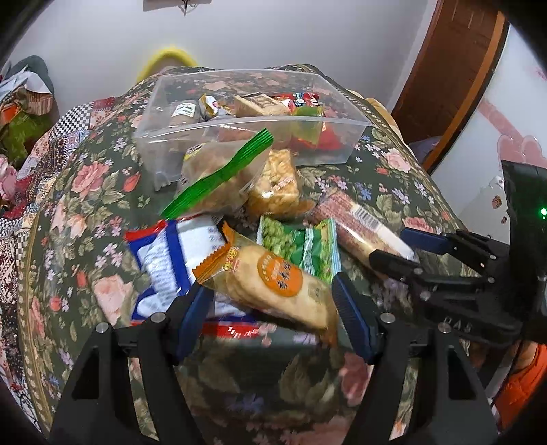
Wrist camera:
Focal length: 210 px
> whats closer to the camera the point at <429, 308> or the point at <278, 116>
The point at <429, 308>.
> hey which is further back, the point at <330, 309> or the point at <266, 77>
The point at <266, 77>.
> Looking at this photo, what's the depth of the point at <332, 138>? Roughly is fine.
About 223 mm.
> depth from camera for the point at <319, 46>
Roughly is fine.
About 1141 mm.
> Give me the range from the camera to the point at <267, 211>. Roughly is fine.
About 178 mm.
